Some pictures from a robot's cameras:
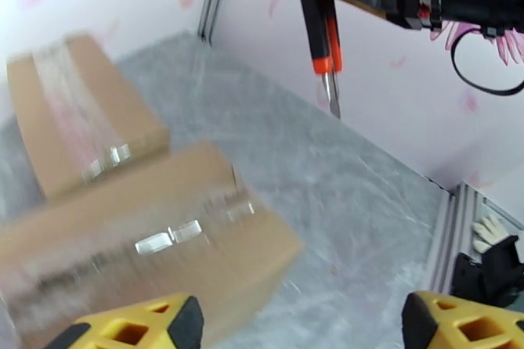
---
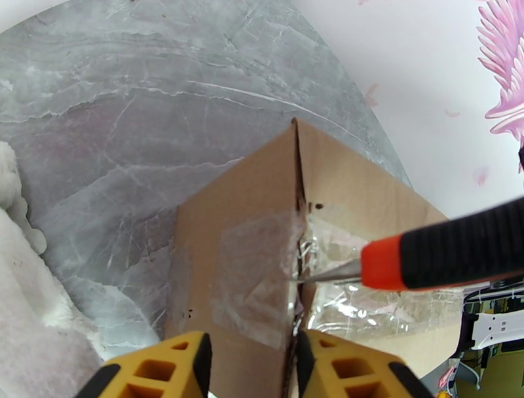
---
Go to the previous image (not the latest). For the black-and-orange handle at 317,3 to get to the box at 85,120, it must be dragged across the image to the left.
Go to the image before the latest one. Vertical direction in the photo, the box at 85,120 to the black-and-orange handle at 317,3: up.
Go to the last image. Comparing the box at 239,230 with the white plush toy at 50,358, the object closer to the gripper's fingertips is the box.
